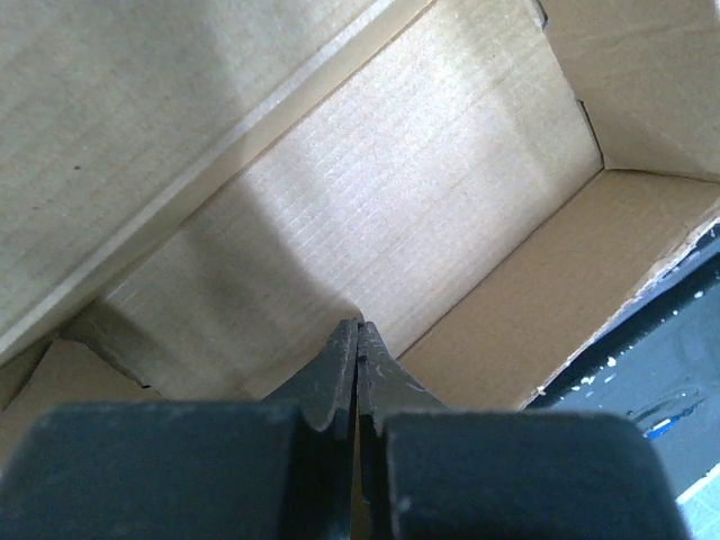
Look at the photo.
Question: how far behind the surface at (84, 159), depth-wise, is the surface at (513, 47)? Tell me briefly.
Answer: Approximately 0.05 metres.

Question: What depth does the camera see the surface at (401, 210) at? Tell me briefly.
Answer: Around 0.15 metres.

Question: How far from the camera would you say the surface at (322, 286) is? Tell me briefly.
Answer: Roughly 0.15 metres.

Question: How far off is the surface at (255, 261) from whoever took this picture? Tell me briefly.
Answer: Close to 0.14 metres.

Question: Range to the surface at (108, 359)? Answer in a sentence.
Answer: That's 0.13 metres.

Question: Is the surface at (525, 78) at less than 0.3 metres from the camera?
Answer: Yes

Question: How far apart are the surface at (513, 47) and the surface at (525, 78) in real space, point to point? Tell me briefly.
Answer: 0.01 metres

Question: Report the point-to-point distance between the surface at (108, 359) and the surface at (401, 210). Answer in a sentence.
Answer: I'd say 0.10 metres.

